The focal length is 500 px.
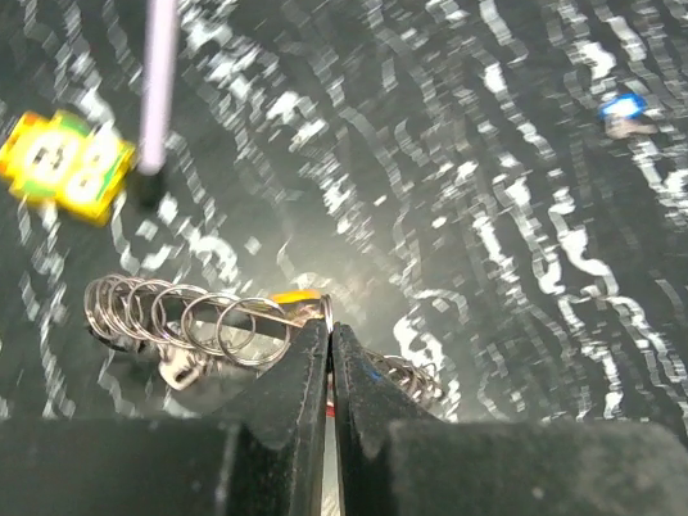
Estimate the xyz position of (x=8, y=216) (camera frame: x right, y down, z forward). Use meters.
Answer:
(-0.209, -0.026, 0.307)

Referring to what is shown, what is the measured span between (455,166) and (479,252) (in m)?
0.073

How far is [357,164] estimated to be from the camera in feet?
1.261

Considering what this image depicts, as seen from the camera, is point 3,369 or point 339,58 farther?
point 339,58

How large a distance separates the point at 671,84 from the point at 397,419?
572 mm

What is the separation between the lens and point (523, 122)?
1.446ft

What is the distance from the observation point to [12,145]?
0.992ft

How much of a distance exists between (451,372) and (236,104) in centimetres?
24.9

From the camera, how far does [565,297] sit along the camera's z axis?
15.63 inches

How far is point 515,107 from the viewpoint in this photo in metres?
0.444

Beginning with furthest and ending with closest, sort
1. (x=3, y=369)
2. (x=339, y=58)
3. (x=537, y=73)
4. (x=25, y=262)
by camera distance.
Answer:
(x=537, y=73) > (x=339, y=58) > (x=25, y=262) > (x=3, y=369)

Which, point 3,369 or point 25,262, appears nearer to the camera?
point 3,369

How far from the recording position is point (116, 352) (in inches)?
11.78

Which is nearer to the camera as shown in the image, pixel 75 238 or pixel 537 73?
pixel 75 238

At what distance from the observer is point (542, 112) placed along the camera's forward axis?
1.478 feet

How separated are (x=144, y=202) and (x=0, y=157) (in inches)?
3.36

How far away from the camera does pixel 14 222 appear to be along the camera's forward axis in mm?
307

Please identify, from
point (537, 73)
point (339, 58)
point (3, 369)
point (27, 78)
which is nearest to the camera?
point (3, 369)

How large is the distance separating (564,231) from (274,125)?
9.81 inches

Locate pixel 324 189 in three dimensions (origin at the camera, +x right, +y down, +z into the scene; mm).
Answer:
(-15, -50, 371)

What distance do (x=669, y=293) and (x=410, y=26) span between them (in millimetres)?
319

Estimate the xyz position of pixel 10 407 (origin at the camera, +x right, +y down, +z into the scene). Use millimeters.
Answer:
(-189, 85, 276)

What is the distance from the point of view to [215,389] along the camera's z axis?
12.13 inches
